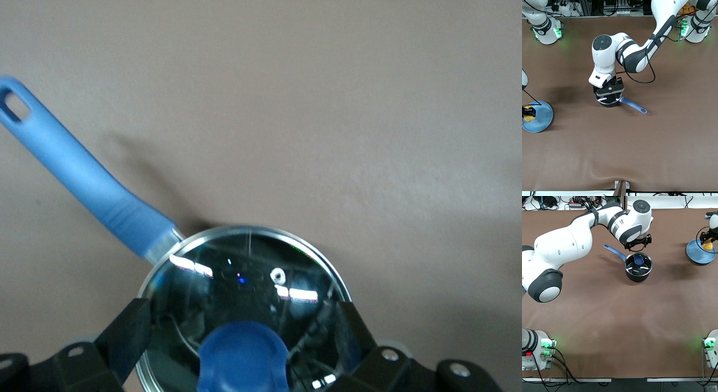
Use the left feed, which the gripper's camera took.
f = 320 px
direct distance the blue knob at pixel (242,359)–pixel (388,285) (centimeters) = 20.1
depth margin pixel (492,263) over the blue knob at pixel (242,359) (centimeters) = 14.4
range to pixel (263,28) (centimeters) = 32.3
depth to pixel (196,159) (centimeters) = 32.0
